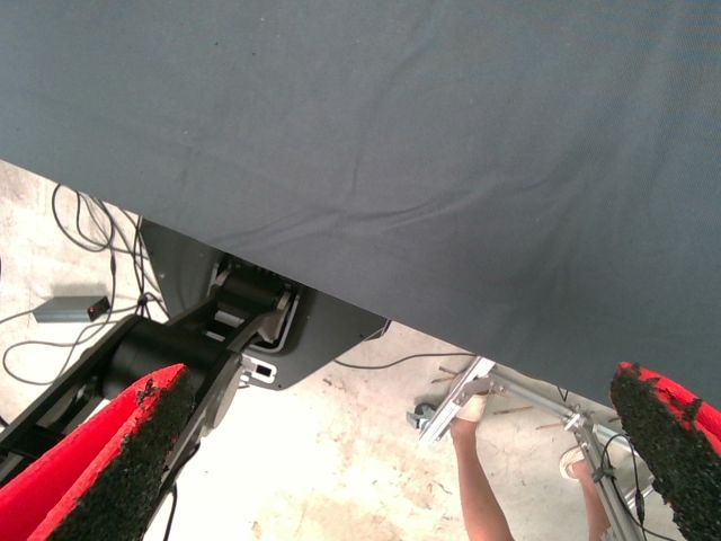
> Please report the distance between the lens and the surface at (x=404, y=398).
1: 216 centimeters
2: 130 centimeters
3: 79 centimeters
2
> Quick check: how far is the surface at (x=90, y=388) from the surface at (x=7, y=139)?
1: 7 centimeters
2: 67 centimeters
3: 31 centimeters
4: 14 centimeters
3
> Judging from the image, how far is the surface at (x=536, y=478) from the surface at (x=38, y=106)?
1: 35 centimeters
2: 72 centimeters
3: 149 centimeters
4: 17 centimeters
3
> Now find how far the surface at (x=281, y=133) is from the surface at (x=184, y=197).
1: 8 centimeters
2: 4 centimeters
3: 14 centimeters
1
